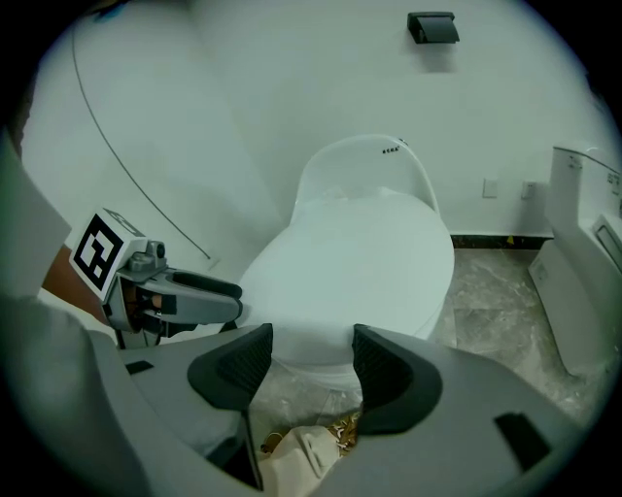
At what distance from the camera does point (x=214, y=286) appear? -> 18.2 cm
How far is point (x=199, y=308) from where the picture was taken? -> 11.4 cm
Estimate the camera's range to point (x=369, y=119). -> 49.3 cm
